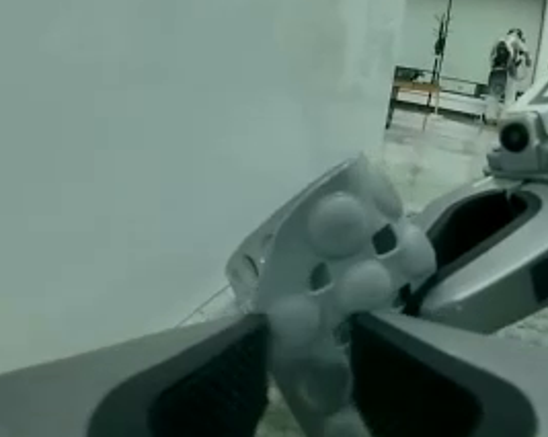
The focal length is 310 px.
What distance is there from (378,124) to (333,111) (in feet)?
1.238

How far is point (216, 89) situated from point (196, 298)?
0.669 feet

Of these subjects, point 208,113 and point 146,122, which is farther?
point 208,113

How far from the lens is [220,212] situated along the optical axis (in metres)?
0.307

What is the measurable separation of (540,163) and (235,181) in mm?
258

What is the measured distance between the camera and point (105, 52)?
155mm

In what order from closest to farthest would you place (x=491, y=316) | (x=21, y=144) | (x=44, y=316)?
1. (x=491, y=316)
2. (x=21, y=144)
3. (x=44, y=316)

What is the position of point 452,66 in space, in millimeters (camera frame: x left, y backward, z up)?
(-2545, -3619, 2081)

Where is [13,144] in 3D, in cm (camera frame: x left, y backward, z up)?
(13.5, -13.3, 3.1)

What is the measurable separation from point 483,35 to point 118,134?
193.94 inches

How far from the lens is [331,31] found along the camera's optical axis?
0.400 m

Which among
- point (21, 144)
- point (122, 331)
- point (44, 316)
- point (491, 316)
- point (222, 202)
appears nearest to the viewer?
point (491, 316)

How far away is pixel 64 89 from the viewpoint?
14.5 cm

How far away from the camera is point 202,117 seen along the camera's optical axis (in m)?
0.246

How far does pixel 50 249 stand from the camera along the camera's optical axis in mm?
170

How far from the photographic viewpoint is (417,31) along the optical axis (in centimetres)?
360.2

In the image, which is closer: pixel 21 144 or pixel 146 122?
pixel 21 144

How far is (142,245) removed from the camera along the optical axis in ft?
0.767

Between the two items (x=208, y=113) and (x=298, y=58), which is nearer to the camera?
(x=208, y=113)

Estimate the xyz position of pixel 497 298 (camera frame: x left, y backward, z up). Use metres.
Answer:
(-0.078, -0.096, -0.032)

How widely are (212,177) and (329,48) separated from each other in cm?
28.6

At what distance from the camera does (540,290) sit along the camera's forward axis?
3.70 inches

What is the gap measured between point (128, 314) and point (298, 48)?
33.4 cm
